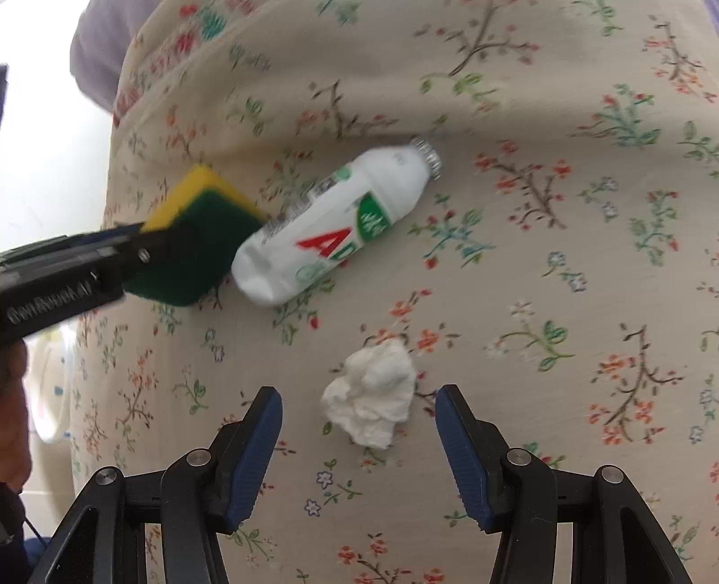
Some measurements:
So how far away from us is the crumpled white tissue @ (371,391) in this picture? approximately 13.5 cm
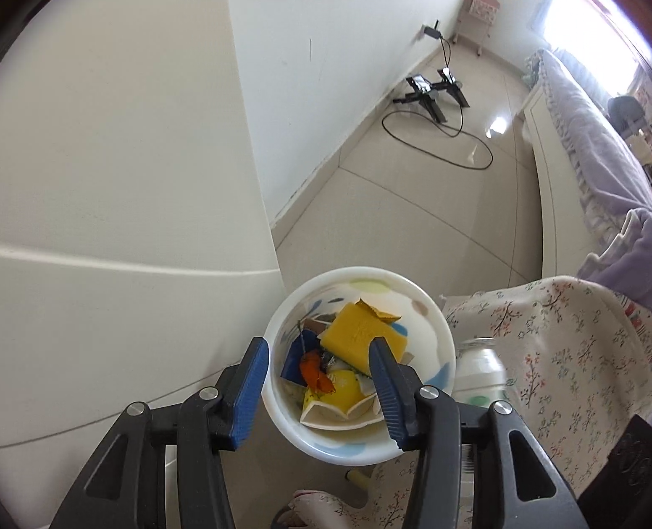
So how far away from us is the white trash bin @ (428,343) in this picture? approximately 24.2 cm
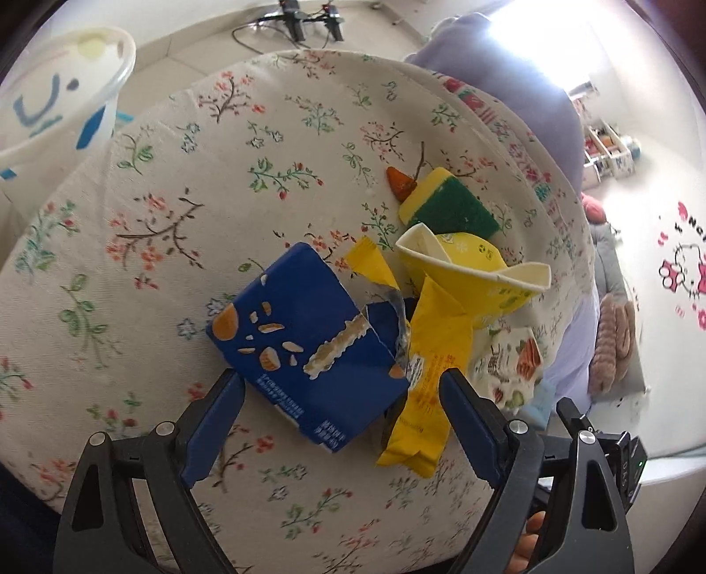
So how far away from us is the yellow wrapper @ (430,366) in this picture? approximately 15.7 cm
